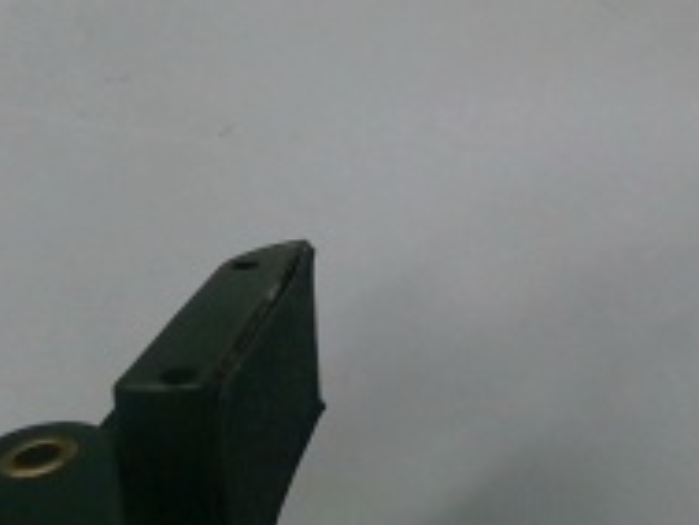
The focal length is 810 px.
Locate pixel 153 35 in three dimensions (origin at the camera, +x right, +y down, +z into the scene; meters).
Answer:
(-0.047, -0.056, 0.205)

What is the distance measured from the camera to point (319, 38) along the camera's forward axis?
194 millimetres

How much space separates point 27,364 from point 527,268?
0.097 metres

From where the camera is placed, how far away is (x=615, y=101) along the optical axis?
16.8cm

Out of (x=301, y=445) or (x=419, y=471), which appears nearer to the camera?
(x=301, y=445)

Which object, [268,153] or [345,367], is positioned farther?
[268,153]

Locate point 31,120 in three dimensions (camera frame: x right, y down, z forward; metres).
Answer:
(-0.072, -0.033, 0.197)

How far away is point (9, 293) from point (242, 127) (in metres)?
0.058

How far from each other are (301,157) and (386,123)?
0.065ft

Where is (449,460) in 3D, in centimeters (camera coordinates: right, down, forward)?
(1.7, 3.4, 13.6)

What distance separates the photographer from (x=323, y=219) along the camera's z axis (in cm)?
16.7

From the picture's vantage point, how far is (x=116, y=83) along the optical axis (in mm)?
199

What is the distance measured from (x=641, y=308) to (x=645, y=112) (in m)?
0.047

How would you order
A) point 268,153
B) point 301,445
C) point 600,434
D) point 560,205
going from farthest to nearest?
point 268,153 > point 560,205 > point 600,434 > point 301,445

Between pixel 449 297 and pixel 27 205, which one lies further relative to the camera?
pixel 27 205

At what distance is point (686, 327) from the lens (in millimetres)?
139

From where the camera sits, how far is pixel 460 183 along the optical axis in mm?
165

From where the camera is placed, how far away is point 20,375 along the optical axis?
0.533ft

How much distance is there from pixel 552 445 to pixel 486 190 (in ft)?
0.181

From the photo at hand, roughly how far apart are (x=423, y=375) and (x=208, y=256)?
5.2cm

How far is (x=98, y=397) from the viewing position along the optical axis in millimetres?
157

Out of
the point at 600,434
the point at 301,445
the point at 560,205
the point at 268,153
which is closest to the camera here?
the point at 301,445

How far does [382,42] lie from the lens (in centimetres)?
19.0
